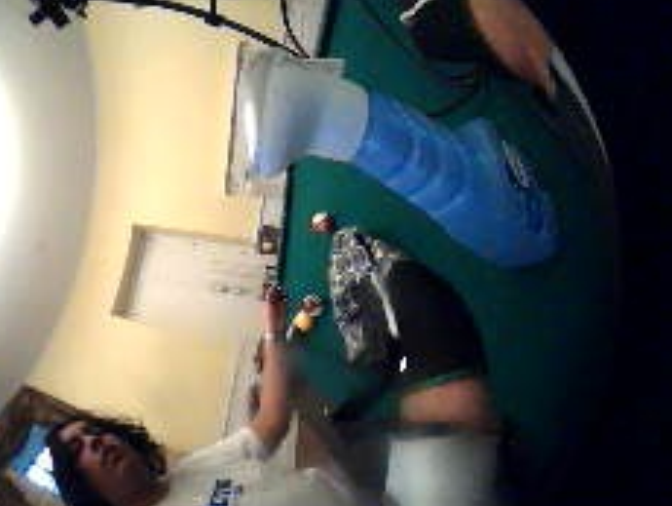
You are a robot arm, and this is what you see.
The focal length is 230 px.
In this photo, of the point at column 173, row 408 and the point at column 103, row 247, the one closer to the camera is the point at column 173, row 408.
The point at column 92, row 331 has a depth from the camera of 1.64 m.
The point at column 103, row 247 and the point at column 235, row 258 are 2.24 m apart.
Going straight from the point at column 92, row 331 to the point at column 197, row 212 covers 2.34 m.
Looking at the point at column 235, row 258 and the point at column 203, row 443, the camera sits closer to the point at column 203, row 443.
